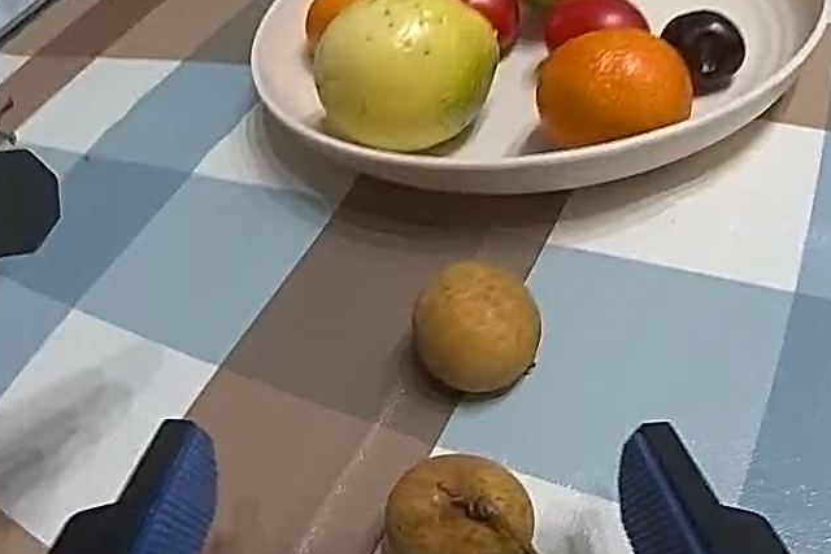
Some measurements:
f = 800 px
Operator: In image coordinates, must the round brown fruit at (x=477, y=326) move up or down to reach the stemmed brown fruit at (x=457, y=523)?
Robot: Down.
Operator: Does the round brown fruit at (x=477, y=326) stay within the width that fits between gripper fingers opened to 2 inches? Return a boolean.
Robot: True
